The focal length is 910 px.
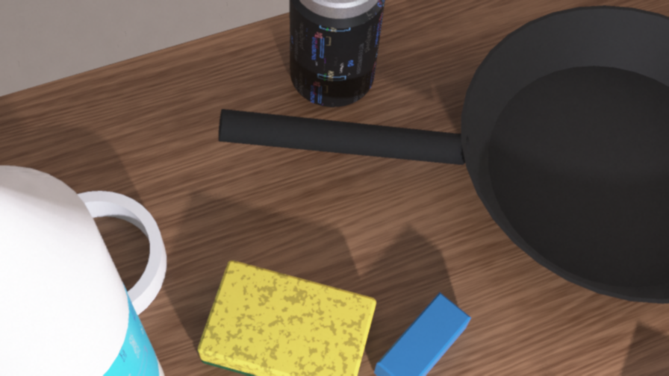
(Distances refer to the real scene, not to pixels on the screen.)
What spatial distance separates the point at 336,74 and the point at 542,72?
172mm

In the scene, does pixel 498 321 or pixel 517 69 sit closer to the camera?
pixel 498 321

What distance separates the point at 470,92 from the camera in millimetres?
648

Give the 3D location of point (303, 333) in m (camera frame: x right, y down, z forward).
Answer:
(-0.020, 0.094, 0.581)

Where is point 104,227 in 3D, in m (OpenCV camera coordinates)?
(-0.162, 0.028, 0.637)

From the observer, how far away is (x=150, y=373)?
51.5cm

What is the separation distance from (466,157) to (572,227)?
0.317 ft

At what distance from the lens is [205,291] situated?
618 millimetres

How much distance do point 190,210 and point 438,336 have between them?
197mm

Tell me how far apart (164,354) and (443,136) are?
0.239 meters

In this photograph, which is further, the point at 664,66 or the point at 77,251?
the point at 664,66

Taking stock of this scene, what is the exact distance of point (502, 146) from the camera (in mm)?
676

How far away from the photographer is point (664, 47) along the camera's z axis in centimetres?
69.5

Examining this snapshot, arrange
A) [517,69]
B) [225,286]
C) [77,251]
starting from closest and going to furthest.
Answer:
1. [77,251]
2. [225,286]
3. [517,69]

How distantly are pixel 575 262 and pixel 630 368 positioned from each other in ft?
0.262

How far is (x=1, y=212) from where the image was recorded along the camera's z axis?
0.332 m

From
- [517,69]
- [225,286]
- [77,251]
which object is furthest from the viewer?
[517,69]

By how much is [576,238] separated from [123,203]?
318 millimetres

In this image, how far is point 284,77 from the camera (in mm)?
701

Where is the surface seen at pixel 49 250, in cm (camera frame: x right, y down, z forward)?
(-11.1, 2.4, 35.2)

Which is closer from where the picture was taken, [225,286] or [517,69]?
[225,286]

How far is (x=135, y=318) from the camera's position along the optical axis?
1.547 feet

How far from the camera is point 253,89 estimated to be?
69.5 centimetres
